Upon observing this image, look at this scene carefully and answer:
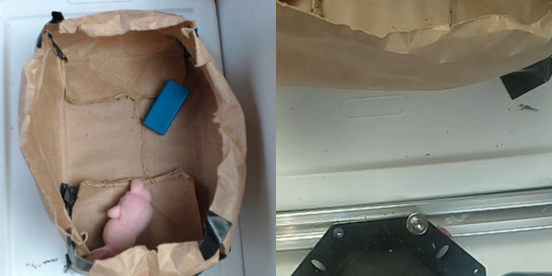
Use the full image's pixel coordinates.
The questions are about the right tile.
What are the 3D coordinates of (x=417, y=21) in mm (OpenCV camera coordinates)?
(3, -92, 302)

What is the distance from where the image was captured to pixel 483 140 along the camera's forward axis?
1.012ft

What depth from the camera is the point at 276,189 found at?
278 mm

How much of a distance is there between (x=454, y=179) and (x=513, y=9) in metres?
0.143

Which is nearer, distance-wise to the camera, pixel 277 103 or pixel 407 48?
pixel 407 48

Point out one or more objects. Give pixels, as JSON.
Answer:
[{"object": "metal rail", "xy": [531, 209]}]

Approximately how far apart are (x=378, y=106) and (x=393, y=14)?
7.2 cm

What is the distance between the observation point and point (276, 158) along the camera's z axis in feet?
0.923

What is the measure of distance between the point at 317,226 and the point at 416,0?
0.197 m

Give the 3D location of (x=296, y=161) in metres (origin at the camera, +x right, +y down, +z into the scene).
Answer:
(-0.093, 0.018, 0.283)

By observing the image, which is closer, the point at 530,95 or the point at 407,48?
the point at 407,48

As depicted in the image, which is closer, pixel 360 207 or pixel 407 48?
pixel 407 48

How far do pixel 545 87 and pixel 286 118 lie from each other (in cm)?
21.2

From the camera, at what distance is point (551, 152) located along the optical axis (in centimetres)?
31.5

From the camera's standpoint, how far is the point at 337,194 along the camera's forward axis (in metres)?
0.285

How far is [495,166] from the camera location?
0.306 meters

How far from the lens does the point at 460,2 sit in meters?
0.311

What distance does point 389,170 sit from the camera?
11.55 inches
